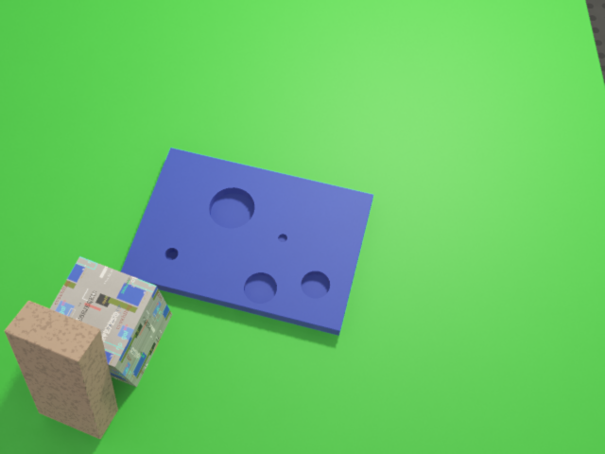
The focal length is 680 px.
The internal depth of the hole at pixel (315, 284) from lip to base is 9 mm.
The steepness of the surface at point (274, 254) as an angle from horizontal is 0 deg.
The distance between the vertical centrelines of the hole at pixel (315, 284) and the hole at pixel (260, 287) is 49 mm.
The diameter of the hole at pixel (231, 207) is 43 mm.
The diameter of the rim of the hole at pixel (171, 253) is 12 mm.
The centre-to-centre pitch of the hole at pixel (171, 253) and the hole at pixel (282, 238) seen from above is 102 mm.
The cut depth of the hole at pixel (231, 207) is 12 mm.
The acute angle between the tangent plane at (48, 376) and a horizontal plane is 73 deg.
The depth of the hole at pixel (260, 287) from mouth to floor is 8 mm.
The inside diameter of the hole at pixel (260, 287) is 30 mm.
